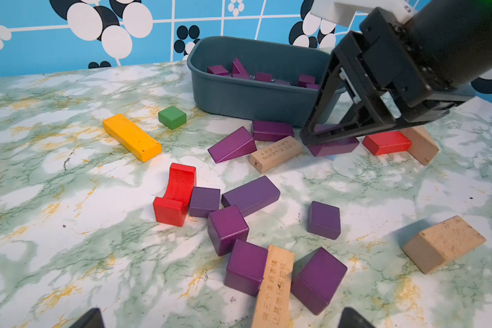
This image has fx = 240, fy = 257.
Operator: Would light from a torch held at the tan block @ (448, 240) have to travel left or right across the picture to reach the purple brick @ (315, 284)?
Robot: left
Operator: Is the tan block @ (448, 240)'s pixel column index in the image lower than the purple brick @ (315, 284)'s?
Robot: no
